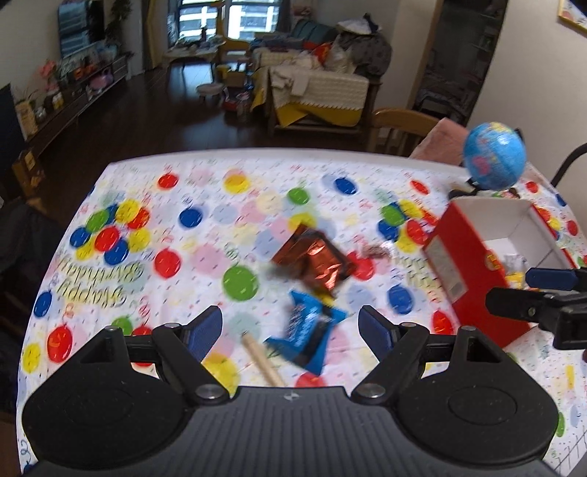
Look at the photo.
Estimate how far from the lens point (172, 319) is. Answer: 0.295 m.
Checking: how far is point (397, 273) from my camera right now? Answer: 0.379 m.
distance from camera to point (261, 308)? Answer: 0.322 m.
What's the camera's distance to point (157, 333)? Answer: 0.088 m.
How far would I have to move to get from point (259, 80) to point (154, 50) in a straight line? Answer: 2.974 m.
